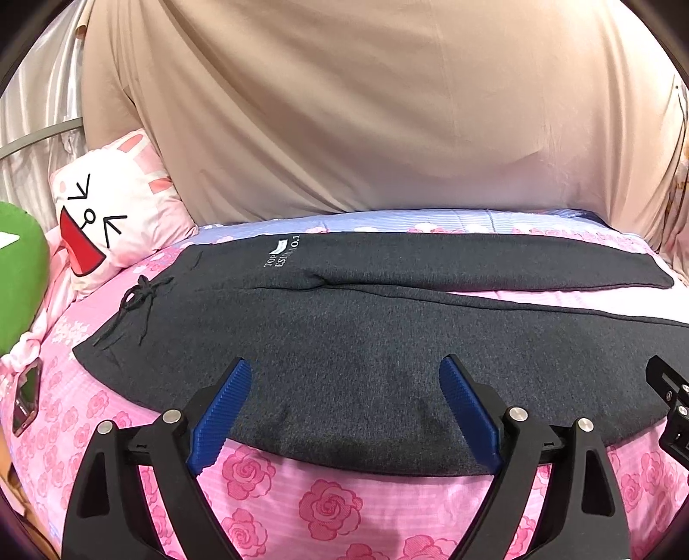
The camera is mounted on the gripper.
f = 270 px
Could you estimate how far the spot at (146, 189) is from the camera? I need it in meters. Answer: 0.460 m.
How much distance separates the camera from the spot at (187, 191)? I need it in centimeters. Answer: About 54.6 cm.
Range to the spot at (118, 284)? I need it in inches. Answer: Approximately 15.6 in.
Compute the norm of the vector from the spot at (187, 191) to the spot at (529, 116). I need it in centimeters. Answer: About 75.0 cm apart.
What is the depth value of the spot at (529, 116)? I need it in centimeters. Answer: Maybe 29.6 cm.
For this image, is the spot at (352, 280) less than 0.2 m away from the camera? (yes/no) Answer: No
